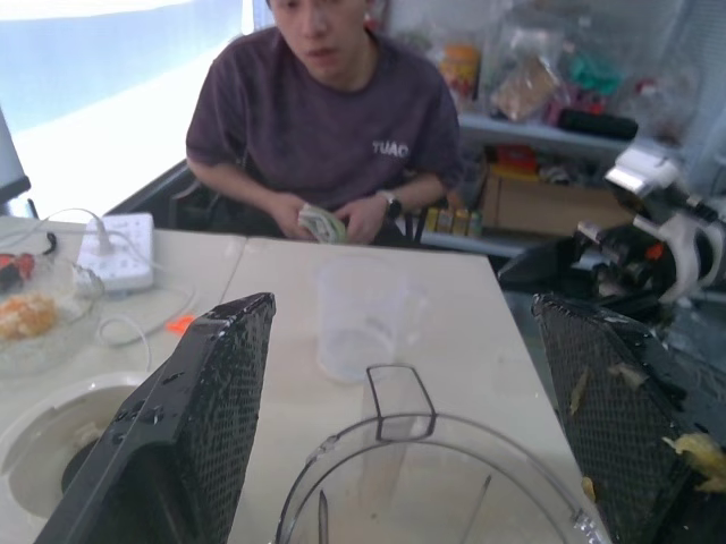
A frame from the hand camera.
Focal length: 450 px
**which one is more distant the point at x=95, y=433 or the point at x=631, y=498
Answer in JSON.**
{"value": "point at x=95, y=433"}

**3 cm — is the point at x=596, y=435 closer than that to the camera? Answer in JSON.**
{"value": false}

**Out of the point at x=184, y=392 and the point at x=415, y=223, which one is the farther away? Answer in JSON.**
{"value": "point at x=415, y=223"}

**How far is the point at x=184, y=392 from the point at x=638, y=294, in centimeters? Answer in JSON.**
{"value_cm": 29.8}

